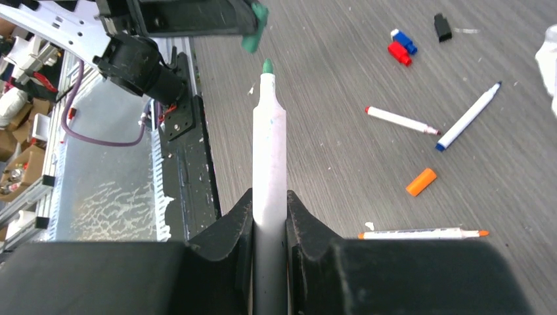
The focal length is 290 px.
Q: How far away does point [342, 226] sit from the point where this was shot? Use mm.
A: 317 mm.
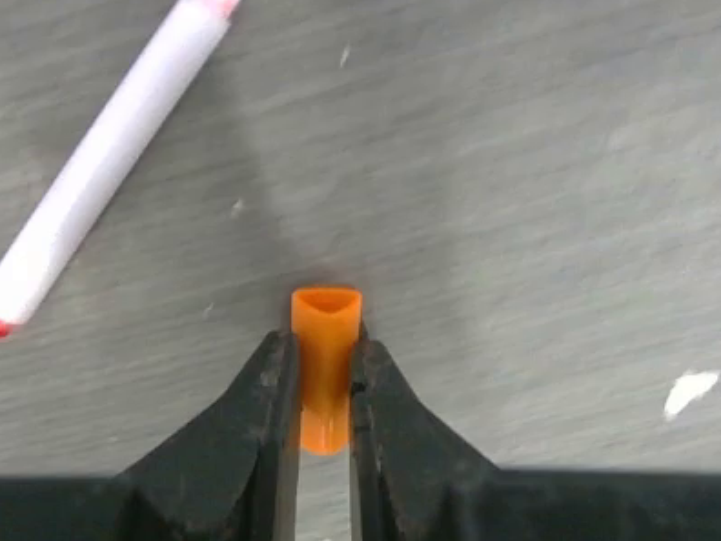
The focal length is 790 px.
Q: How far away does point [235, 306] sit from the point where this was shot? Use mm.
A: 149 mm.
